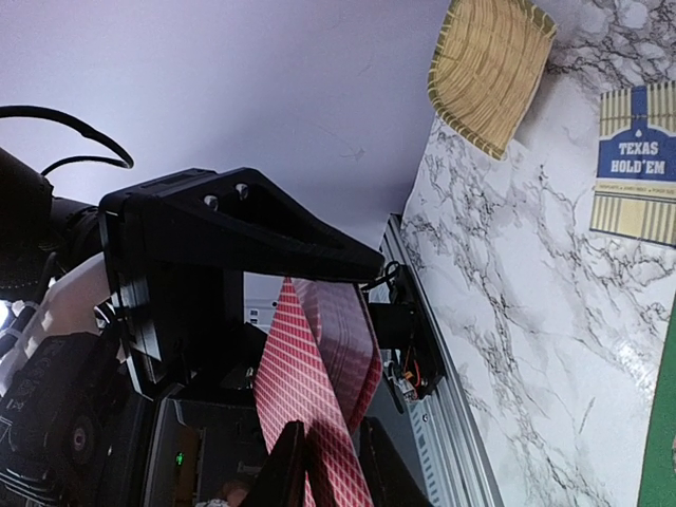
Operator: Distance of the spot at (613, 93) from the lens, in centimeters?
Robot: ~16.1 centimetres.
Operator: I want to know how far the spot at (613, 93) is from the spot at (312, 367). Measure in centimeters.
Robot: ~23.0 centimetres.
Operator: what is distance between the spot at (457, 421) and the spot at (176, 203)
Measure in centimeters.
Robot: ~35.5 centimetres.
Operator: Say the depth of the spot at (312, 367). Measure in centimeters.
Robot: ~9.4 centimetres.
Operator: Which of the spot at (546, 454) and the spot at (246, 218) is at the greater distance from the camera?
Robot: The spot at (546, 454).
